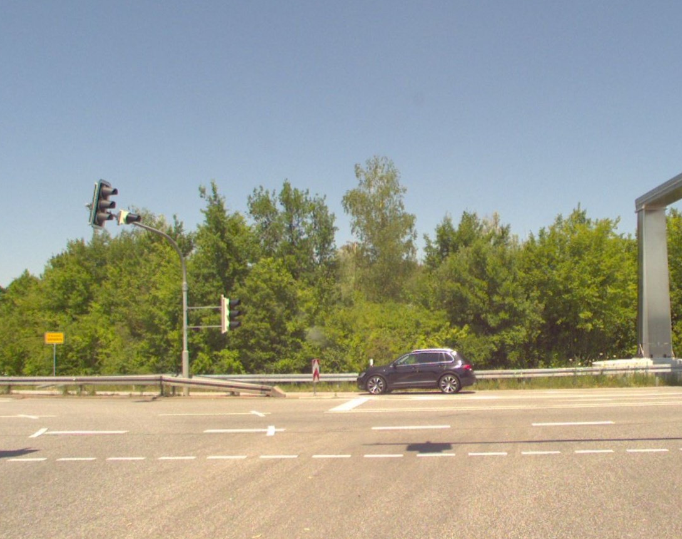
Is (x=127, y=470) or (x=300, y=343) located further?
(x=300, y=343)

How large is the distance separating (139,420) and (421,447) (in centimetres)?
778

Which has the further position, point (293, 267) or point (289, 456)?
point (293, 267)

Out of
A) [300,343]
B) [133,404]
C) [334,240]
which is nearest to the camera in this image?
[133,404]

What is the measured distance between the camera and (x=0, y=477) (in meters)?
7.47

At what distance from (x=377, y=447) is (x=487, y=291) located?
18.9m

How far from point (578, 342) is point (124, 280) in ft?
82.1

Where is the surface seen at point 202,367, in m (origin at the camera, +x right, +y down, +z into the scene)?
(-6.61, 4.74, 30.51)

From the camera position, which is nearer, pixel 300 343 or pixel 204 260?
pixel 300 343

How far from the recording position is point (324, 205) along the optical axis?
122ft

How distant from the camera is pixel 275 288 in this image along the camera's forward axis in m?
29.6

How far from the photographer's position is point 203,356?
3056 centimetres

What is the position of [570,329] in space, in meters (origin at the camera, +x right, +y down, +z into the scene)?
(10.88, 2.74, 27.30)

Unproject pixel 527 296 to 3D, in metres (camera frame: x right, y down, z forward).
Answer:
(8.27, 1.13, 25.88)

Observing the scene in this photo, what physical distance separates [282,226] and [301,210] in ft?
5.10

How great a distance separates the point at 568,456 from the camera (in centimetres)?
720

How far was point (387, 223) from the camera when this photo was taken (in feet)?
128

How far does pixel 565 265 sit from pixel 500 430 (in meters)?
18.4

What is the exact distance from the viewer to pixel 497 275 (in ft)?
86.0

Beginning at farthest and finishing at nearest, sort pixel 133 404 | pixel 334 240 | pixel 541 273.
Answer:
pixel 334 240
pixel 541 273
pixel 133 404

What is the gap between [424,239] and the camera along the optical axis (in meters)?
32.3

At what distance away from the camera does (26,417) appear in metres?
15.7

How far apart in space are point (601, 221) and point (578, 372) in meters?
8.50
